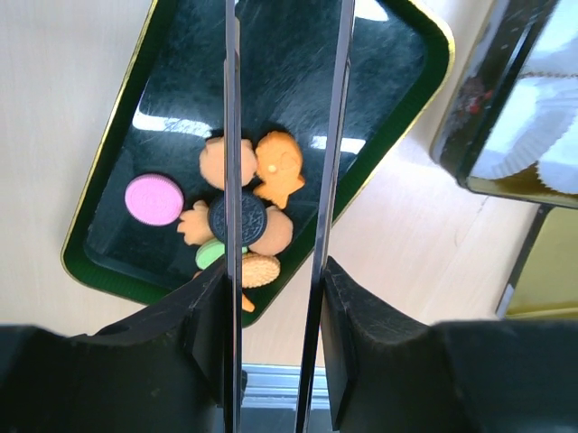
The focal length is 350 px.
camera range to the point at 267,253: 300 mm
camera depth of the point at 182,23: 223 mm
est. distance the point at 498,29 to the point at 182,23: 205 mm
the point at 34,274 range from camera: 320 mm
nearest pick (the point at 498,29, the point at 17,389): The point at 17,389
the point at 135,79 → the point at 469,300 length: 396 mm
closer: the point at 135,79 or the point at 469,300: The point at 135,79
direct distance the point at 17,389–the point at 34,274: 354 mm
